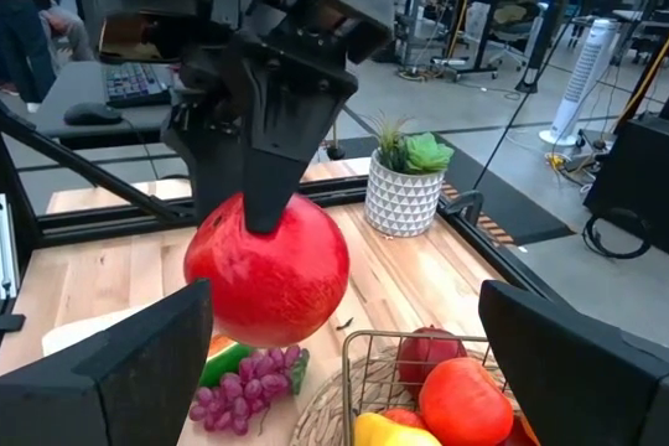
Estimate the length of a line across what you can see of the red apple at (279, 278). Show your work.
Real span: about 7.5 cm
Edge pixels: (213, 211), (324, 323)
Apparent span = sqrt((324 - 213)^2 + (323 - 211)^2) = 158 px
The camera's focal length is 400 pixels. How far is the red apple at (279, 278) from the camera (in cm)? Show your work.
Distance from the camera = focal length * real span / apparent span = 400 * 7.5 / 158 = 19.0 cm
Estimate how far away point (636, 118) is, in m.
2.185
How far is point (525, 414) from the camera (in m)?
0.089
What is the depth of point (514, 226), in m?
2.253
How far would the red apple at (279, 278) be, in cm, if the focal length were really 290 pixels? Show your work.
Distance from the camera = focal length * real span / apparent span = 290 * 7.5 / 158 = 13.8 cm
